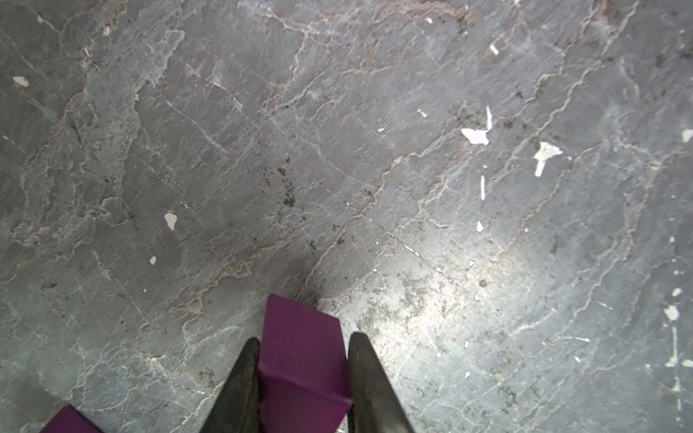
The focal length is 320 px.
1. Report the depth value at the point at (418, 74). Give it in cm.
Around 10.1 cm
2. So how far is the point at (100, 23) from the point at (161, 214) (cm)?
Around 6.2 cm
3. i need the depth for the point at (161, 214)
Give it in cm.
Around 10.4 cm
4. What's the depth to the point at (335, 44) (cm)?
Around 9.6 cm
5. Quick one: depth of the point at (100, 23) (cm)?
Around 8.7 cm
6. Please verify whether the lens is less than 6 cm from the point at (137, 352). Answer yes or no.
No
